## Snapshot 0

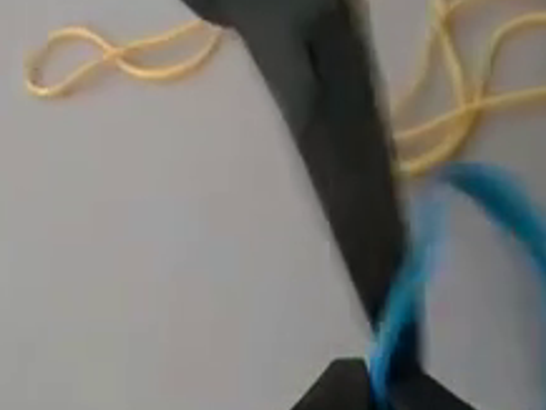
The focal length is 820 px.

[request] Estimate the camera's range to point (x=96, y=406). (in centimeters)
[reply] That's 23.4 cm.
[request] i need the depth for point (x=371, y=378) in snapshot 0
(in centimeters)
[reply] About 9.7 cm from the camera.
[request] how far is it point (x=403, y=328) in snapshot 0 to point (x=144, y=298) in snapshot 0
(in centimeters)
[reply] Around 15.3 cm.
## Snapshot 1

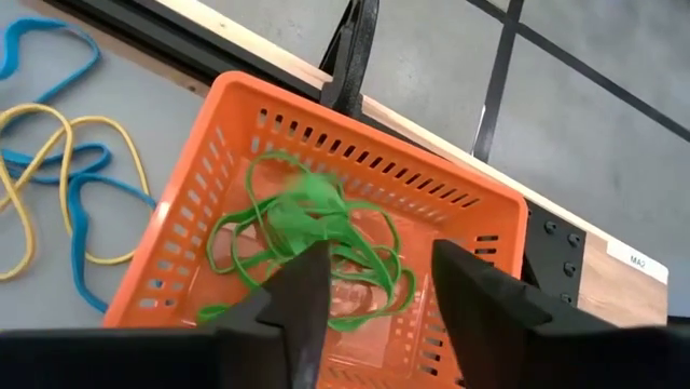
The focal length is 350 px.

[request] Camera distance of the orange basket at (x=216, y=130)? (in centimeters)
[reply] About 13.9 cm from the camera.
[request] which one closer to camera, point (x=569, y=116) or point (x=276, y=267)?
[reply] Point (x=276, y=267).
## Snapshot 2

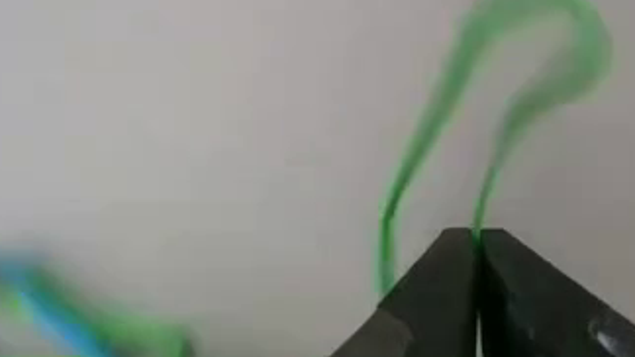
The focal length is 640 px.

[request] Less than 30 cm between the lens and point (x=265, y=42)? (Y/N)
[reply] Y
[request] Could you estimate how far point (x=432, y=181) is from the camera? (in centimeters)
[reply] 18.7 cm or so.
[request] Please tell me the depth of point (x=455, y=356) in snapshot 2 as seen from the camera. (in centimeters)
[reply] 6.4 cm, roughly.
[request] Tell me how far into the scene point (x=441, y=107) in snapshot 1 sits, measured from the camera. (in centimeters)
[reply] Point (x=441, y=107) in snapshot 1 sits about 133.5 cm away.
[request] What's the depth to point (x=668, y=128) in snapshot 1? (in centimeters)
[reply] Somewhere near 183.7 cm.
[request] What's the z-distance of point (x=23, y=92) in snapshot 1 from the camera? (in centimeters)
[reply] It's roughly 15.7 cm from the lens.
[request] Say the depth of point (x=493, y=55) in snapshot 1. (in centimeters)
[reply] Estimated at 150.5 cm.
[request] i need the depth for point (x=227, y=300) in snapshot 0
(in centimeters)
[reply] Approximately 23.8 cm.
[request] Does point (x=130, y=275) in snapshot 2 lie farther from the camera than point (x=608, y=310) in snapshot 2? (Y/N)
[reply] Y
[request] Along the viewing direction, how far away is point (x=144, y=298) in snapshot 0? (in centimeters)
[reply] Its depth is about 24.8 cm.
